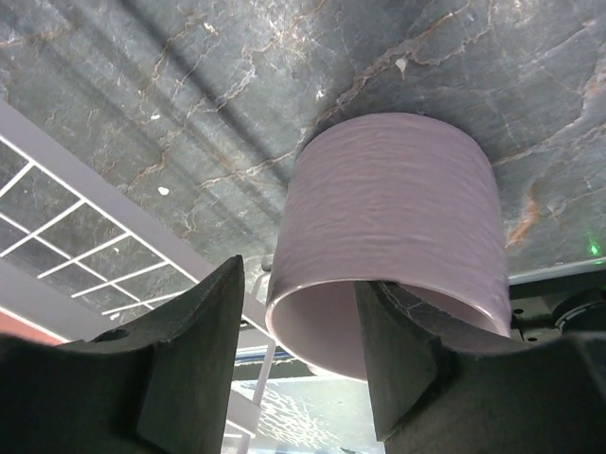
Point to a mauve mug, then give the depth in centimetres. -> (393, 213), 13.0 cm
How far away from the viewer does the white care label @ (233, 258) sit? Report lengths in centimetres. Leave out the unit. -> no white care label in this image
